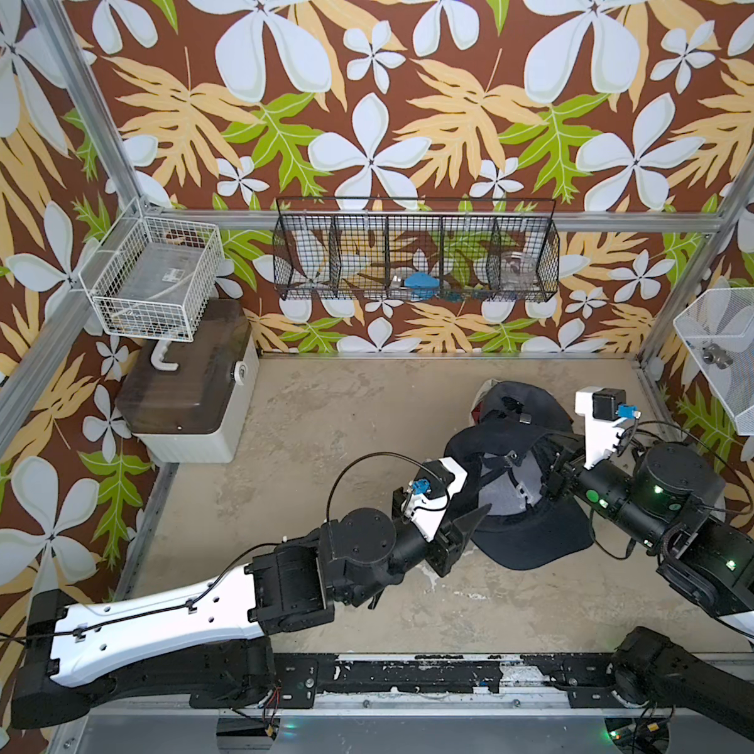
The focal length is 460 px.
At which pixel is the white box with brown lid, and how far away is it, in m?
(182, 401), 0.936 m
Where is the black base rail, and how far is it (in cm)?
(587, 678), 75.9 cm
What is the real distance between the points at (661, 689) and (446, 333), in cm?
85.9
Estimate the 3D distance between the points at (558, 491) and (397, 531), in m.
0.196
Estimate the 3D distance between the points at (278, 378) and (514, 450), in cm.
75.8
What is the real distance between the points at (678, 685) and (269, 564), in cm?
55.6
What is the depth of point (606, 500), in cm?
52.4
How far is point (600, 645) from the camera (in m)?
0.804
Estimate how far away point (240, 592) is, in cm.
45.9
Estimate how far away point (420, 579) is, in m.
0.870
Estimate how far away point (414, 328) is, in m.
1.210
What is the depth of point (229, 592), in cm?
46.0
